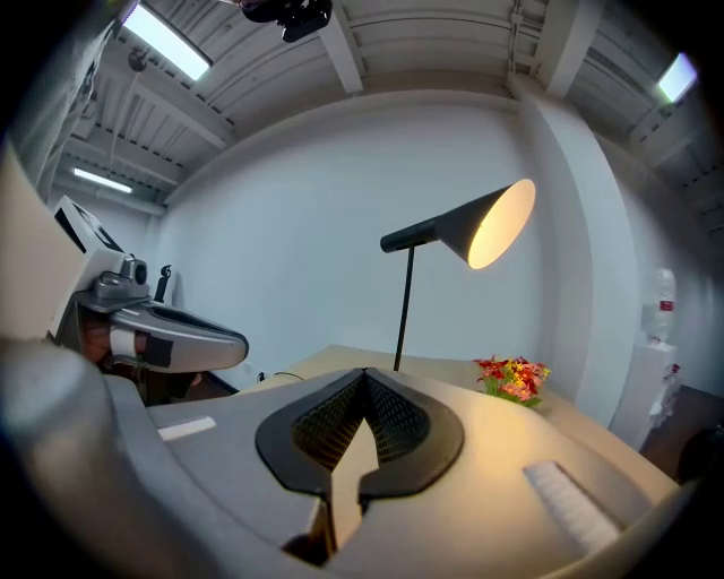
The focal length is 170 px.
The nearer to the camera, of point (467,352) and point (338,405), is point (338,405).
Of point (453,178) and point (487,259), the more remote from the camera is point (453,178).
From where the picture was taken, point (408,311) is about 33.4 inches away.
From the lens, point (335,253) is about 38.4 inches away.
